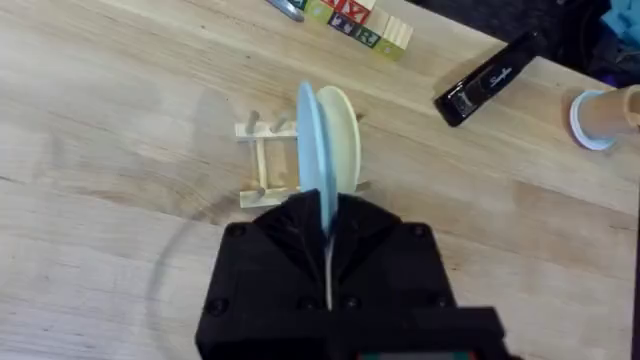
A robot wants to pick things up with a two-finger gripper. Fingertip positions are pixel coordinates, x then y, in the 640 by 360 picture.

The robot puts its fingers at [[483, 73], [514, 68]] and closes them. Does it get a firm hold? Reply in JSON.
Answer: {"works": false, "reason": "too_narrow"}

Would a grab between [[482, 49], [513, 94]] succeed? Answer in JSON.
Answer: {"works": true}

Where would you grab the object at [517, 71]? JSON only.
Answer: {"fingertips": [[487, 54], [510, 87]]}

